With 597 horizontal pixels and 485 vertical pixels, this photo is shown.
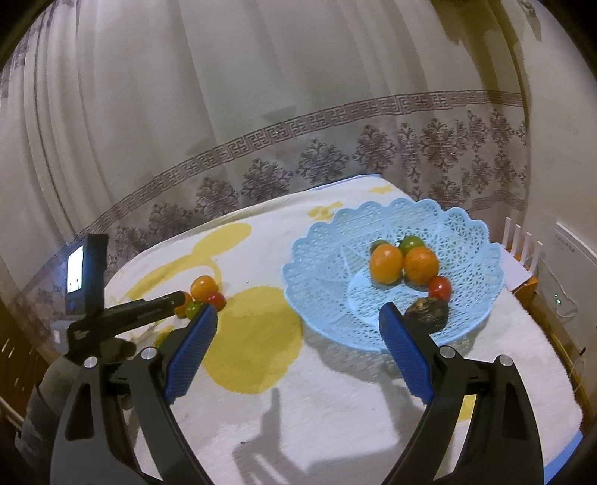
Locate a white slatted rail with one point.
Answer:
(522, 242)

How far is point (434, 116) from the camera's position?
42.8cm

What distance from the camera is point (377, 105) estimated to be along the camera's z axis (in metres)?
0.495

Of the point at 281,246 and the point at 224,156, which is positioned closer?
the point at 281,246

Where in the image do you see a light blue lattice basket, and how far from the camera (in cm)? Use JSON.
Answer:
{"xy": [317, 268], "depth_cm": 25.3}

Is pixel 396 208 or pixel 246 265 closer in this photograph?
pixel 396 208

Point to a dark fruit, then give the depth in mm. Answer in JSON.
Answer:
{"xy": [427, 313], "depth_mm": 155}

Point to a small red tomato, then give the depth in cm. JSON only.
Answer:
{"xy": [439, 288], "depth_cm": 17.9}

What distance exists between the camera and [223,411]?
0.170 m

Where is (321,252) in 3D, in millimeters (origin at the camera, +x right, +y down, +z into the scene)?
(29, 10, 266)

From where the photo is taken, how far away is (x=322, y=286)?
237 millimetres

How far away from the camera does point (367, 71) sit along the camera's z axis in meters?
0.442

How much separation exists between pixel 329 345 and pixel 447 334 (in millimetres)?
109

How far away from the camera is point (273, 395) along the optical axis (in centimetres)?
17.5

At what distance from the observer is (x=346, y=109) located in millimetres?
499

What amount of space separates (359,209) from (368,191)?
0.162m

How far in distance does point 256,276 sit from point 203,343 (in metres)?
0.243

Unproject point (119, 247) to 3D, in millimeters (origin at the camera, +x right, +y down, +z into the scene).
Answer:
(-602, 10, 614)

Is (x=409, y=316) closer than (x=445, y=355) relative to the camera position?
No

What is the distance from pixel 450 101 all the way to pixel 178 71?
2.252 ft

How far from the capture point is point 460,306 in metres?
0.162
